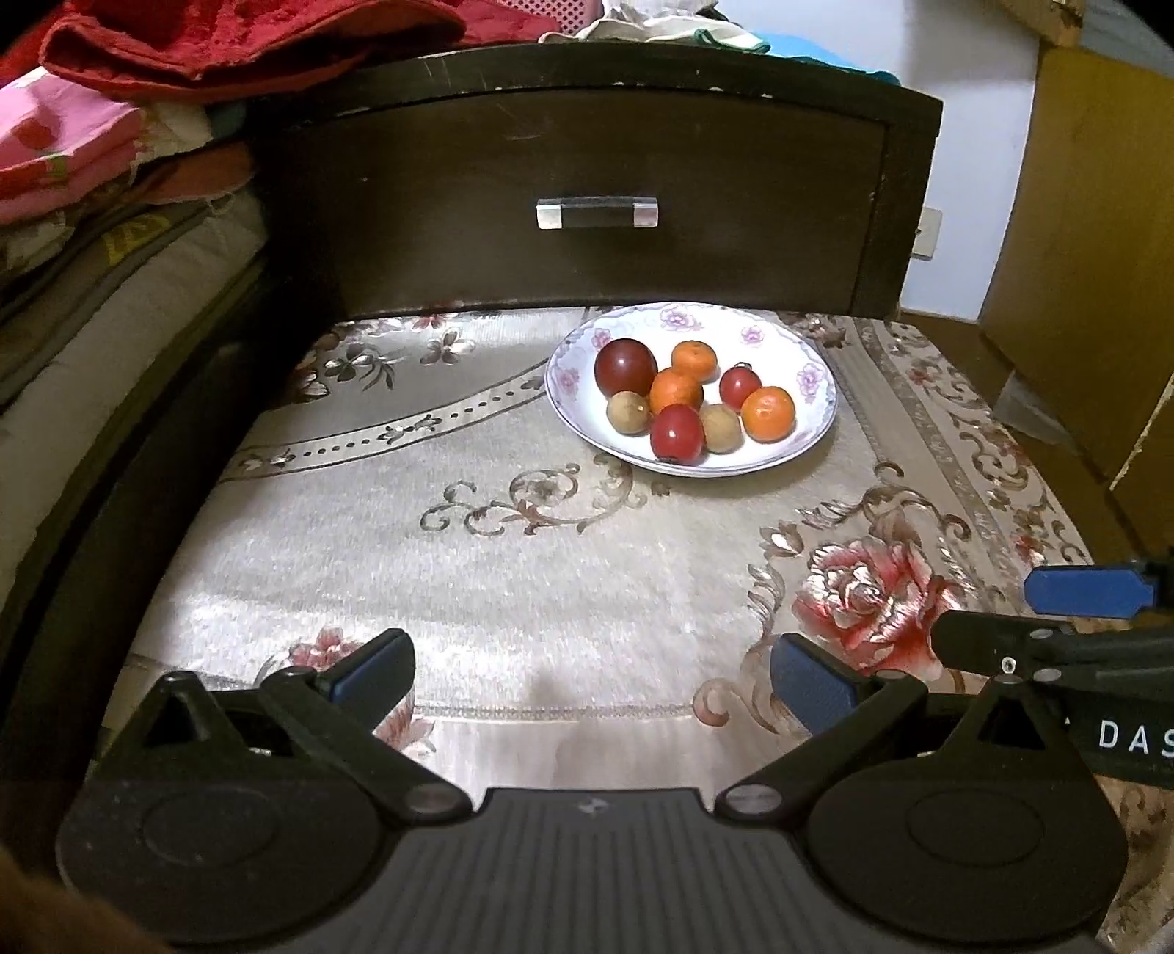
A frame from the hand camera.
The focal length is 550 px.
If the dark red tomato located at [625, 365] were slid to the silver handle, which way would it move in the image, down or up?
[A] down [B] up
B
Is the dark red tomato located at [625, 365] too wide to fit between the fingers when they open to 3in?
[A] Yes [B] No
B
